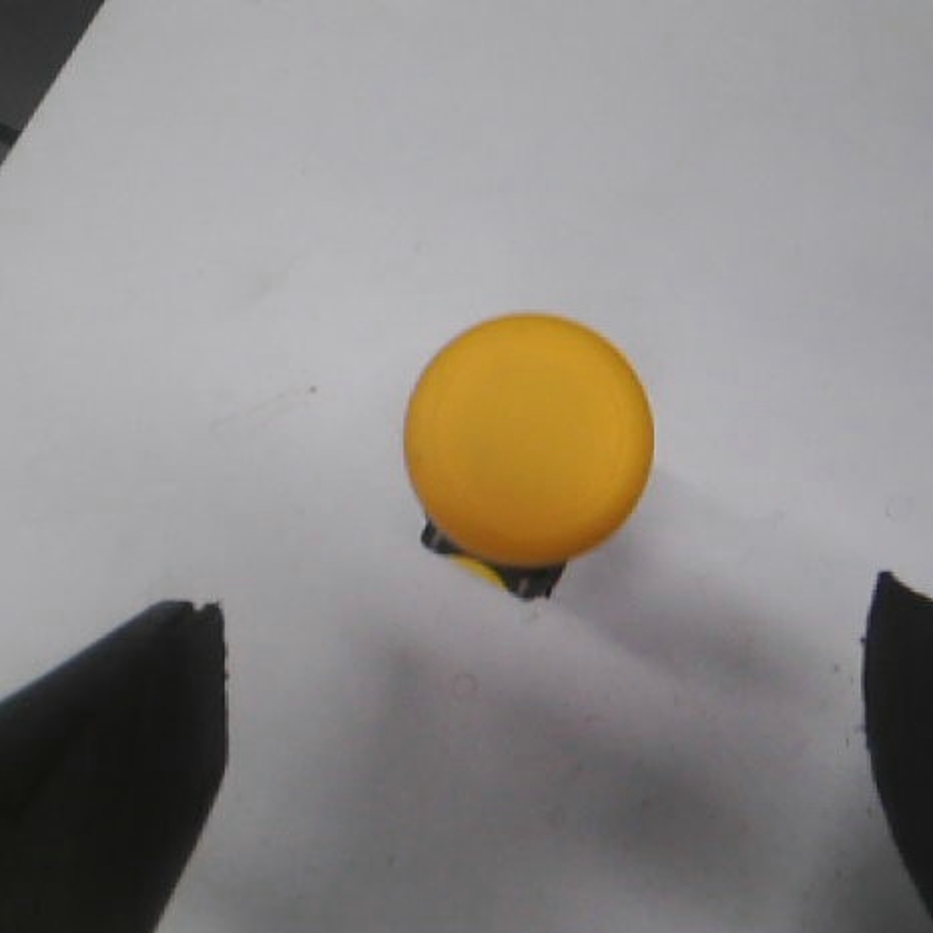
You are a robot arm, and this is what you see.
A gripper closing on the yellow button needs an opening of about 4 centimeters.
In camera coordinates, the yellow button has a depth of 15 centimeters.
